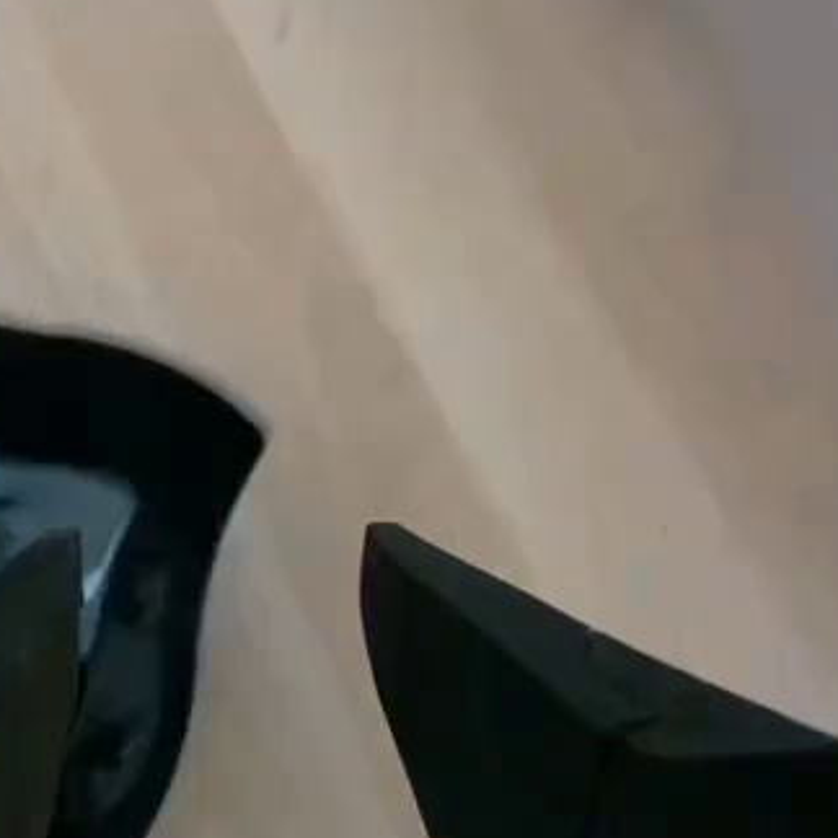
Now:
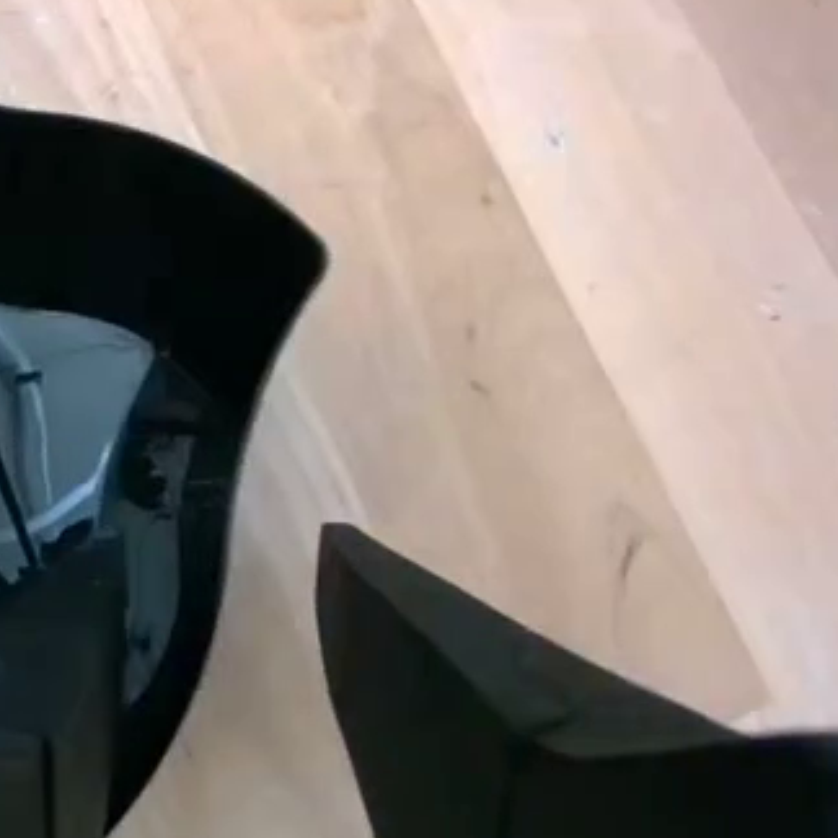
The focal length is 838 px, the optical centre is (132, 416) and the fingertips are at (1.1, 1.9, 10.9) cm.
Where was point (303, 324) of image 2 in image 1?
[250, 487]
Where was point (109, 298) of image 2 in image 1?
[100, 458]
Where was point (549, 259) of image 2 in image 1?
[454, 431]
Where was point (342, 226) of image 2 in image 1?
[284, 401]
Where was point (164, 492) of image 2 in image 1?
[148, 615]
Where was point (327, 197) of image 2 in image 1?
[272, 377]
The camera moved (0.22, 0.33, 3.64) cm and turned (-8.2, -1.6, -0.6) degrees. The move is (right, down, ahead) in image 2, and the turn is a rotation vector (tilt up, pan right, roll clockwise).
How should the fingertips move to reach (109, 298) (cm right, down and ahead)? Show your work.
In image 1: (100, 458)
Lens distortion: small
With the camera's turn undone = (100, 458) rotated by (8.2, 1.6, 0.6) degrees = (124, 338)
Parallax in y = 338 - 298 = 40 px
Pixels from centre = 338 - 416 = -78 px
Depth = (focal length * move down - pixels from centre * move ahead) / parallax = (838 * 0.33 - (-78) * 3.64) / 40 = (276.54 - (-283.92)) / 40 = 560.46 / 40 = 14.0 cm
Right of the camera = (x - centre x) * depth / focal length = (109 - 132) * 14.0 / 838 = -0.4 cm
Down from the camera = (y - centre y) * depth / focal length = (298 - 416) * 14.0 / 838 = -2.0 cm
From the fingertips = (right, down, depth) - fingertips = (-0.4, -2.0, 14.0) - (1.1, 1.9, 10.9) = (-1.5, -3.9, 3.1) cm
Between the fingers? no
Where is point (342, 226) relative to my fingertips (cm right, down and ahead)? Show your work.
In image 1: (284, 401)
Lens distortion: small
With the camera's turn undone = (284, 401) rotated by (8.2, 1.6, 0.6) degrees = (311, 281)
Parallax in y = 281 - 226 = 55 px
Pixels from centre = 281 - 416 = -135 px
Depth = (focal length * move down - pixels from centre * move ahead) / parallax = (838 * 0.33 - (-135) * 3.64) / 55 = (276.54 - (-491.4)) / 55 = 767.94 / 55 = 14.0 cm
Right of the camera = (x - centre x) * depth / focal length = (342 - 132) * 14.0 / 838 = 3.5 cm
Down from the camera = (y - centre y) * depth / focal length = (226 - 416) * 14.0 / 838 = -3.2 cm
From the fingertips = (right, down, depth) - fingertips = (3.5, -3.2, 14.0) - (1.1, 1.9, 10.9) = (2.4, -5.1, 3.1) cm
Between the fingers? no
